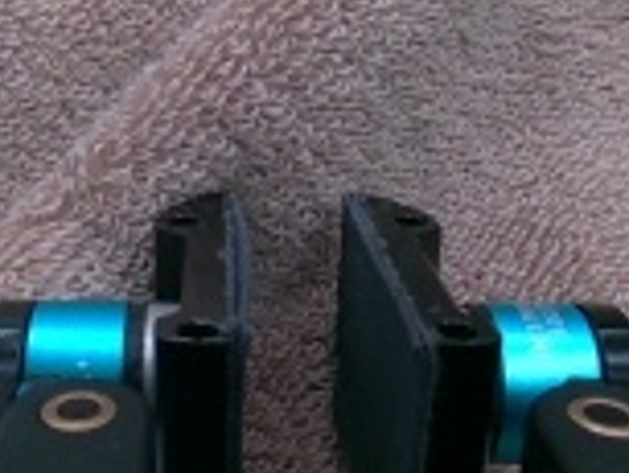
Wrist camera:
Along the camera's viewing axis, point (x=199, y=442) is 7.5 cm out.
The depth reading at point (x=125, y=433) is 6.6 cm.
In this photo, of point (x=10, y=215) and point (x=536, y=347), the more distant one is point (x=10, y=215).
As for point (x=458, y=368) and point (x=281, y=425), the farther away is point (x=281, y=425).
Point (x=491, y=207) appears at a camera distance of 11.7 cm.
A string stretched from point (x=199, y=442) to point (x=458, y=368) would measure 2.2 cm.
